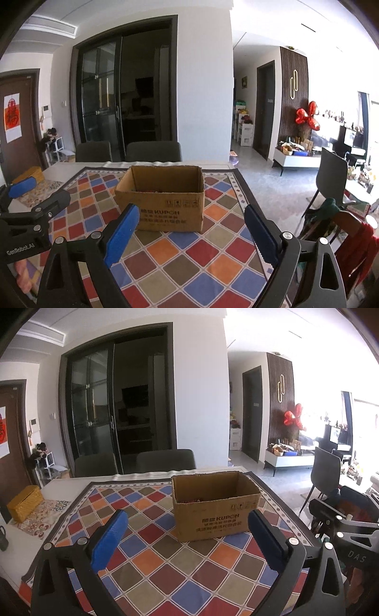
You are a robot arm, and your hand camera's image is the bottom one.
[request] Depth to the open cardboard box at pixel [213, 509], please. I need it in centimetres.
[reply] 34.6 centimetres
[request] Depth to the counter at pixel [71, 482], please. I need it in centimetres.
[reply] 75.2 centimetres
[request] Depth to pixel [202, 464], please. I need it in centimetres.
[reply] 171.1 centimetres
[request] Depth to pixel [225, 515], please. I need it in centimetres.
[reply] 36.0 centimetres
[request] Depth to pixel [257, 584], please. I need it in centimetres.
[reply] 23.8 centimetres
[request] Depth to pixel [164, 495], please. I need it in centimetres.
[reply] 63.3 centimetres
